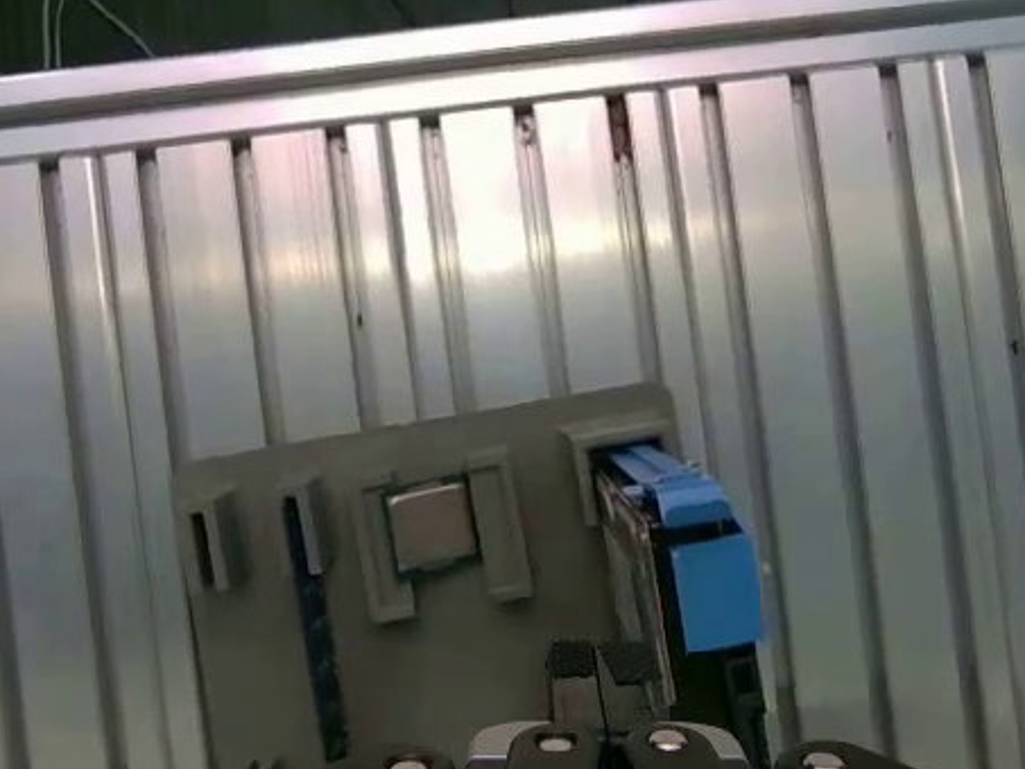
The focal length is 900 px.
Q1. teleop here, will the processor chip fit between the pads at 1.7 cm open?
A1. no

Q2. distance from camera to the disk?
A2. about 21.9 cm

